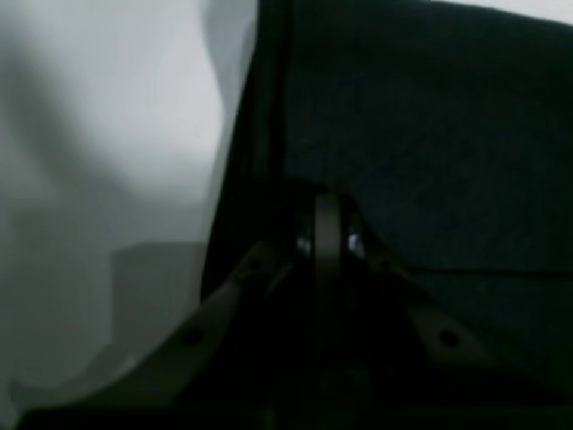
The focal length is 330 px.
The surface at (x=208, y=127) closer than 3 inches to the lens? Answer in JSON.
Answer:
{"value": false}
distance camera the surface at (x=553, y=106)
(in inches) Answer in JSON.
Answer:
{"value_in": 4.9}
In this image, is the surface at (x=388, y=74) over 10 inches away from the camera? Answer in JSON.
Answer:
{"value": false}
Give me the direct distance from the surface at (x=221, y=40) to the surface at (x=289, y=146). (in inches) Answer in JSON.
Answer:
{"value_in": 1.8}
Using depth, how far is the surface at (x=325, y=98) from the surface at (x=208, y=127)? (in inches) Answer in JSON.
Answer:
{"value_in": 1.9}
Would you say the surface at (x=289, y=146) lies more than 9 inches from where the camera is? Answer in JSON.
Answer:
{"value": false}
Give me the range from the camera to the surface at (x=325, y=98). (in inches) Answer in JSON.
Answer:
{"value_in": 5.2}
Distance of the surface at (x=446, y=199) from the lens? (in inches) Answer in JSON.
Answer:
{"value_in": 4.8}
